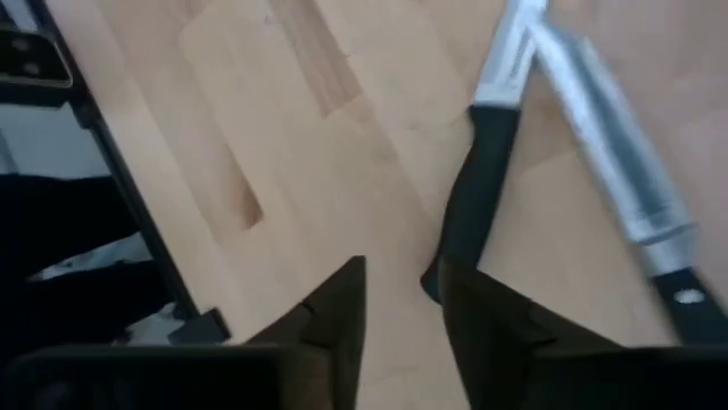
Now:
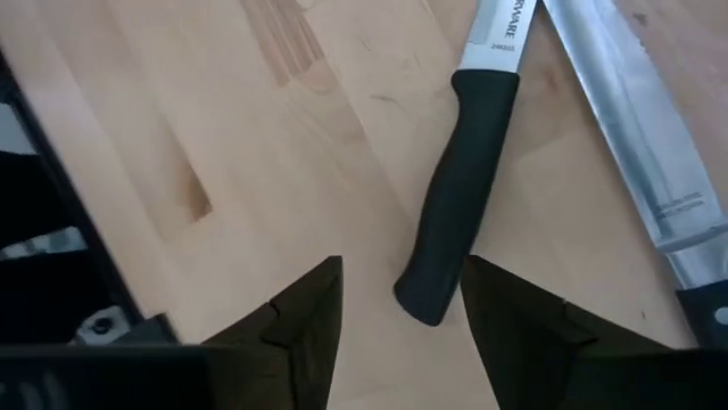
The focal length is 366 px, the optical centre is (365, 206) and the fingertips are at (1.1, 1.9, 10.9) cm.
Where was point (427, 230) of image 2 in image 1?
[447, 234]
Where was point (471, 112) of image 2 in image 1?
[482, 138]
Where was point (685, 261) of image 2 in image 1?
[655, 253]
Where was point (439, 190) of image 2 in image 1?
[458, 200]
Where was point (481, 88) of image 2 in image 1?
[491, 118]
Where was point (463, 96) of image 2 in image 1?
[476, 124]
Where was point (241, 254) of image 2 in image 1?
[287, 255]
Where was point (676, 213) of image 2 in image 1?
[647, 216]
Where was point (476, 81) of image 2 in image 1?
[486, 112]
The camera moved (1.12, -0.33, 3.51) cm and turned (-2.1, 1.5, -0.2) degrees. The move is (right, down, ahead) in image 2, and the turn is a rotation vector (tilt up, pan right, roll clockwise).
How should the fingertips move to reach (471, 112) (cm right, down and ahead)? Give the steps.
Match in image 1: (482, 138)
Lens distortion: small
Corrected for the turn = (482, 138) rotated by (2.1, -1.5, 0.2) degrees = (473, 125)
Disparity in y = 125 − 112 = 13 px
Pixels from centre = 125 − 206 = -81 px
Depth = (focal length × move down − pixels from centre × move ahead) ÷ disparity = (366 × (-0.33) − (-81) × 3.51) ÷ 13 = (-120.78 − (-284.31)) ÷ 13 = 163.53 ÷ 13 = 12.6 cm
Right of the camera = (x − centre x) × depth ÷ focal length = (471 − 365) × 12.6 ÷ 366 = 3.6 cm
Down from the camera = (y − centre y) × depth ÷ focal length = (112 − 206) × 12.6 ÷ 366 = -3.2 cm
From the fingertips = (right, down, depth) − fingertips = (3.6, -3.2, 12.6) − (1.1, 1.9, 10.9) = (2.5, -5.1, 1.7) cm
If I closed now, would that point be between the fingertips? no
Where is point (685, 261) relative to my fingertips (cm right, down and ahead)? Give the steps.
Match in image 1: (655, 253)
Lens distortion: small
Corrected for the turn = (655, 253) rotated by (2.1, -1.5, 0.2) degrees = (638, 240)
Disparity in x = 638 − 685 = -47 px
Pixels from centre = 638 − 365 = 273 px
Depth = (focal length × move right − pixels from centre × move ahead) ÷ disparity = (366 × 1.12 − 273 × 3.51) ÷ (-47) = (409.92 − 958.23) ÷ (-47) = -548.31 ÷ (-47) = 11.7 cm
Right of the camera ≈ 10.4 cm
Down from the camera ≈ 1.8 cm
From the fingertips = (right, down, depth) − fingertips = (10.4, 1.8, 11.7) − (1.1, 1.9, 10.9) = (9.3, -0.1, 0.8) cm
If I closed now, would that point be between the fingertips? no
